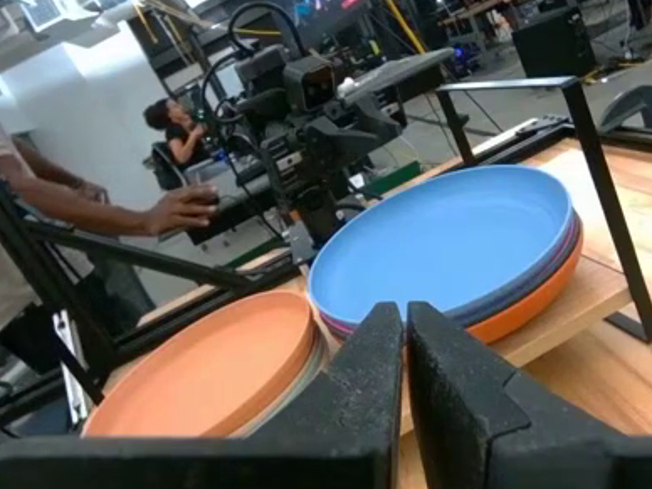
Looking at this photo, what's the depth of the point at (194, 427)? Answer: 36.3 cm
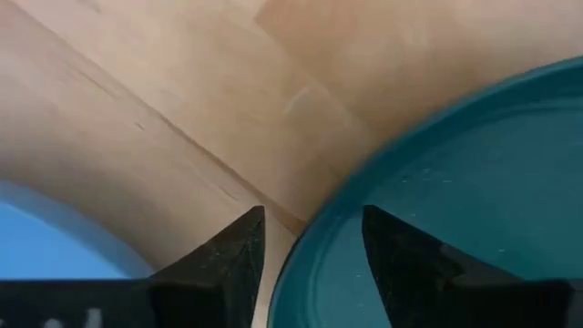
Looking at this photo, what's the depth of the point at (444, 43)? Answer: 9.6 cm
